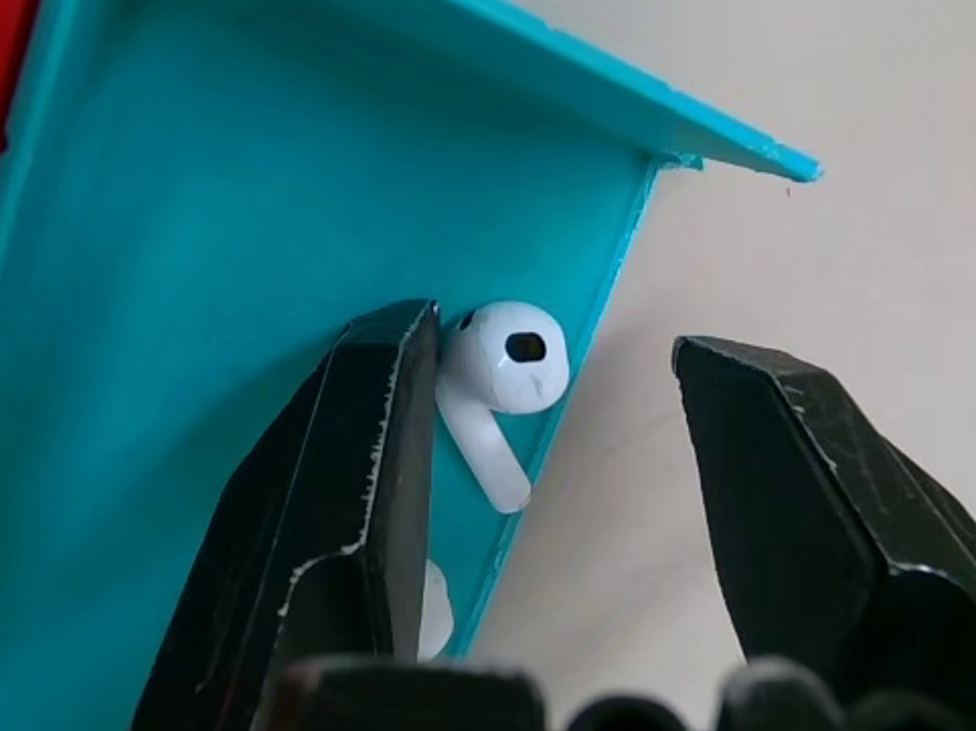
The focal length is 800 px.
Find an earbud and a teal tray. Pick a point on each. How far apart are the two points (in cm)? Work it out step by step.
Earbud: pixel (505, 363), depth ≈ 10.0 cm
Teal tray: pixel (280, 130), depth ≈ 9.0 cm
Difference in the image plane ≈ 3.7 cm
Depth difference = 10.0 − 9.0 = 1.0 cm
Distance = √(difference in the image plane² + depth difference²) = √(3.7² + 1.0²) = 3.8 cm
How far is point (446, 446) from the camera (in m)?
0.11
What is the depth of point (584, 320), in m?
0.12
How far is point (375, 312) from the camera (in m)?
0.09
